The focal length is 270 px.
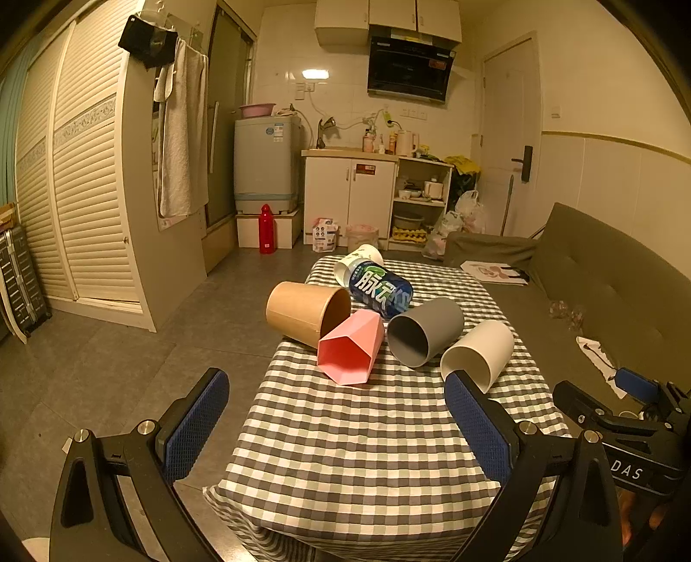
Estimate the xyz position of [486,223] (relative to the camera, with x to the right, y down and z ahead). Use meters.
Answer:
(1.233, -0.592, 1.868)

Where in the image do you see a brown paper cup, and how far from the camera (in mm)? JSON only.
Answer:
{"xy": [302, 311], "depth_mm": 315}

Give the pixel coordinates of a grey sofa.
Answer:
(605,302)

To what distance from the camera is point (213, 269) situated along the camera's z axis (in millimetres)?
1713

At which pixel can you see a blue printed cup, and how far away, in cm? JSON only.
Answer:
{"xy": [380, 290], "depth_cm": 40.5}

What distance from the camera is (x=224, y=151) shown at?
1.654 m

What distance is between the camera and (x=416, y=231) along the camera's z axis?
2.181 meters

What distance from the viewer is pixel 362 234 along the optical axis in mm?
1852

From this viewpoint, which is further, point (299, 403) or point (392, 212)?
point (392, 212)

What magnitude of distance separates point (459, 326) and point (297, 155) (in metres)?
2.018

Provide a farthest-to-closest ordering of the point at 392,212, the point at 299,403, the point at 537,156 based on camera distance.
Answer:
1. the point at 392,212
2. the point at 537,156
3. the point at 299,403

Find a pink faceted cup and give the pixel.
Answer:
[352,347]

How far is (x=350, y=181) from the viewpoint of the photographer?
1.941 m

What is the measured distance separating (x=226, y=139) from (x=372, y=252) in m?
1.802

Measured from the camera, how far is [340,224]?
2.106 metres

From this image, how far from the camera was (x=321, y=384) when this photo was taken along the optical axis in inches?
11.71

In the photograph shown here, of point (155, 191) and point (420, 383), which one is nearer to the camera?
point (420, 383)

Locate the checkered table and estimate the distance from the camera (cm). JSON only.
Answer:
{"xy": [366, 454], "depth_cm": 21.8}

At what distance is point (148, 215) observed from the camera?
94.6 centimetres

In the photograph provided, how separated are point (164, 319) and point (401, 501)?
135.2 cm

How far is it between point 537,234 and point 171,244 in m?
2.037

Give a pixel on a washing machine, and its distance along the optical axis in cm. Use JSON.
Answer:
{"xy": [265, 164], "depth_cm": 178.8}

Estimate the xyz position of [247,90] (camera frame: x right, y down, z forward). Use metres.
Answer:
(-0.827, -1.918, 1.829)
